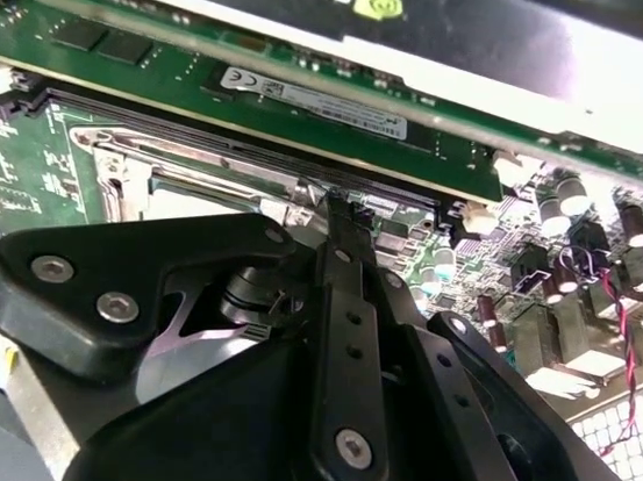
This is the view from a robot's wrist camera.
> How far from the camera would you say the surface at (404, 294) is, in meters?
Depth: 0.127 meters.
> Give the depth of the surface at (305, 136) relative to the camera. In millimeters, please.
Approximately 109 millimeters.
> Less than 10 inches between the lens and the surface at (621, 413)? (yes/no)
yes
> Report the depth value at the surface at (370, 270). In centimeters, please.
It's about 13.0 centimeters away.
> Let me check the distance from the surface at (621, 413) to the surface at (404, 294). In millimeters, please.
Somewhere around 105 millimeters.
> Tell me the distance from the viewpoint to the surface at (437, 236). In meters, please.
It's 0.171 meters away.
